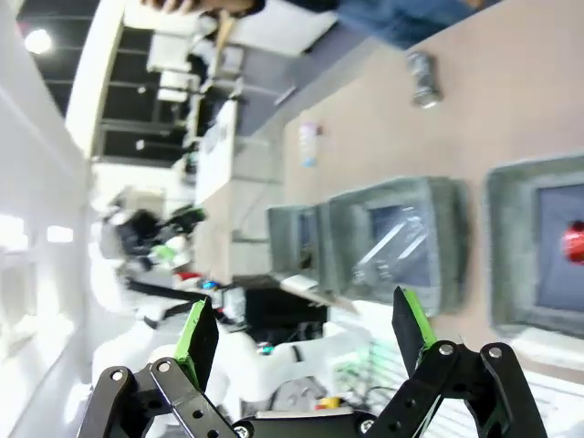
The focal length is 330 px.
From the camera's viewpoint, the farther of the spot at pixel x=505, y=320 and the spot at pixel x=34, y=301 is the spot at pixel x=34, y=301.
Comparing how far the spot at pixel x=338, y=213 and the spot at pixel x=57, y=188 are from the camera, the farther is the spot at pixel x=57, y=188.
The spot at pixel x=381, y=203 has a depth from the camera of 676mm.
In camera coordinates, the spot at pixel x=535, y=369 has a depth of 358mm.
